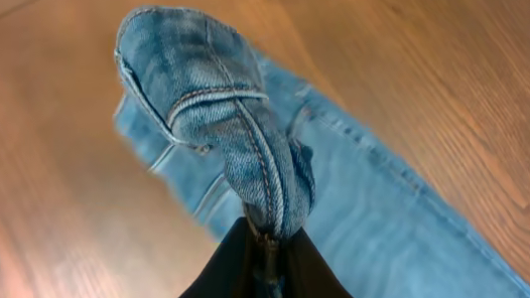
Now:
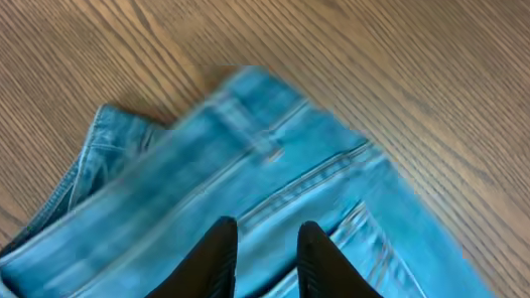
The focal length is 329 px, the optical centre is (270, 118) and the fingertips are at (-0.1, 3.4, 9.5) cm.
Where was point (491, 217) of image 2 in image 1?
[485, 172]
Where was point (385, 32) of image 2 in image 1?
[430, 35]
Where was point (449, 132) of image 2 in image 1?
[465, 110]
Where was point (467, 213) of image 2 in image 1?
[470, 167]
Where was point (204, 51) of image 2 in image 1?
[306, 27]
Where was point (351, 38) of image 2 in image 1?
[406, 35]
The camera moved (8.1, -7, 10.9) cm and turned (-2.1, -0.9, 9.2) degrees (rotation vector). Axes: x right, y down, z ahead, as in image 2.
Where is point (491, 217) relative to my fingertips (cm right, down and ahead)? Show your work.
Match in image 1: (485, 172)
Lens distortion: small
Without the rotation = (485, 172) rotated by (2.1, 0.9, -9.2) degrees = (497, 125)
Parallax in y = 125 - 217 = -92 px
Pixels from centre = 125 - 118 = 7 px
Depth = (focal length · move down - pixels from centre · move ahead) / parallax = (329 · (-7) - 7 · 10.9) / (-92) = (-2303 - 76.3) / (-92) = -2379.3 / (-92) = 25.9 cm
Right of the camera ≈ 17.7 cm
Down from the camera ≈ 7.9 cm
From the fingertips = (right, down, depth) - fingertips = (17.7, 7.9, 25.9) - (-0.1, 3.4, 9.5) = (17.8, 4.5, 16.4) cm
Between the fingers? no
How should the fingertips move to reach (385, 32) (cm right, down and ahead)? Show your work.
Match in image 1: (430, 35)
Lens distortion: small
Without the rotation = (430, 35) rotated by (2.1, 0.9, -9.2) degrees = (422, -4)
Parallax in x = 422 - 385 = 37 px
Pixels from centre = 422 - 270 = 152 px
Depth = (focal length · move right - pixels from centre · move ahead) / parallax = (329 · 8.1 - 152 · 10.9) / 37 = (2664.9 - 1656.8) / 37 = 1008.1 / 37 = 27.2 cm
Right of the camera = (x - centre x) · depth / focal length = (385 - 270) · 27.2 / 329 = 9.5 cm
Down from the camera = (y - centre y) · depth / focal length = (32 - 118) · 27.2 / 329 = -7.1 cm
From the fingertips = (right, down, depth) - fingertips = (9.5, -7.1, 27.2) - (-0.1, 3.4, 9.5) = (9.6, -10.5, 17.7) cm
Between the fingers? no
